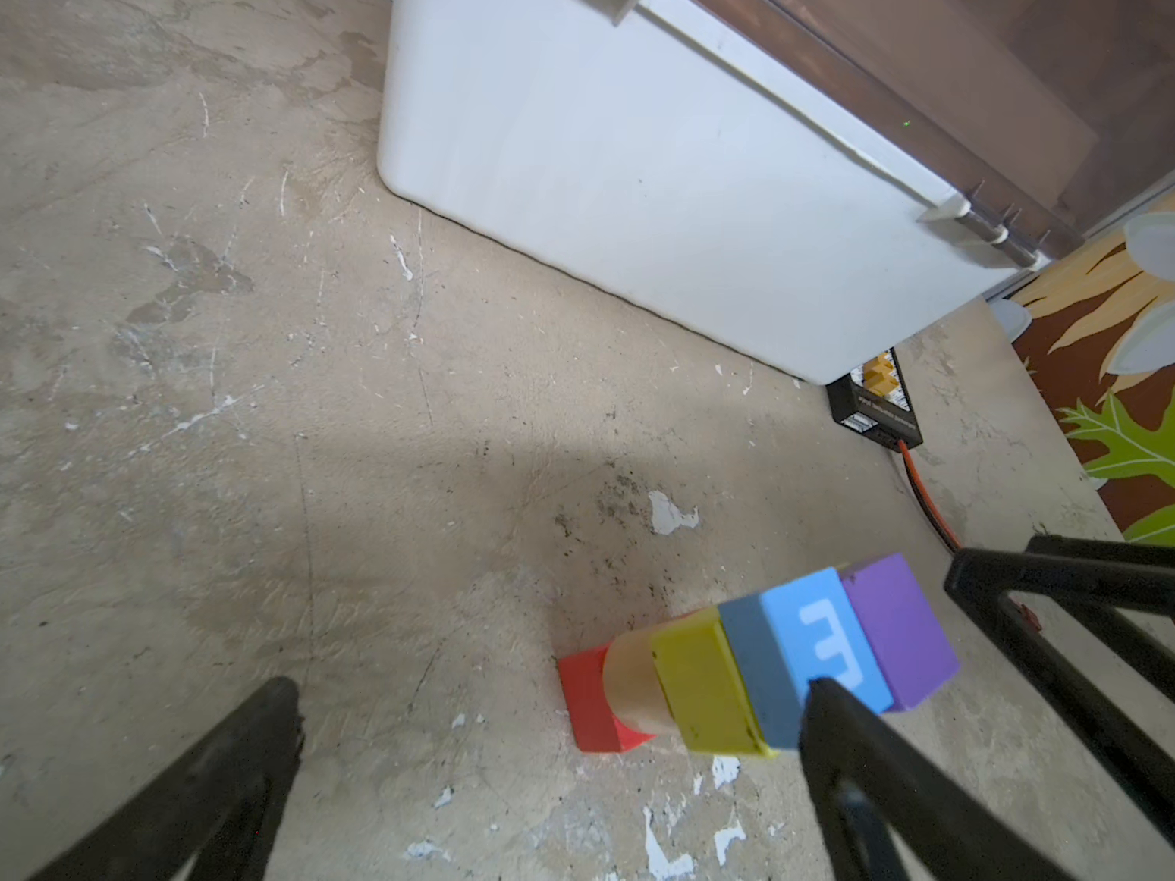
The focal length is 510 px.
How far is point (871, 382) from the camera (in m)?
0.362
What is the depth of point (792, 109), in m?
0.200
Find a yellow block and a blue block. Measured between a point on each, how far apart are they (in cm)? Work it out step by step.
Yellow block: at (699, 674), depth ≈ 12.9 cm
Blue block: at (794, 632), depth ≈ 11.3 cm
Gap across the image ≈ 2.3 cm
Depth gap = 12.9 − 11.3 = 1.6 cm
Straight-line distance = √(gap across the image² + depth gap²) = √(2.3² + 1.6²) = 2.8 cm
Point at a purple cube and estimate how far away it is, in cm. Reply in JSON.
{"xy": [906, 639], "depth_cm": 12.7}
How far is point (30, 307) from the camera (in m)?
0.169
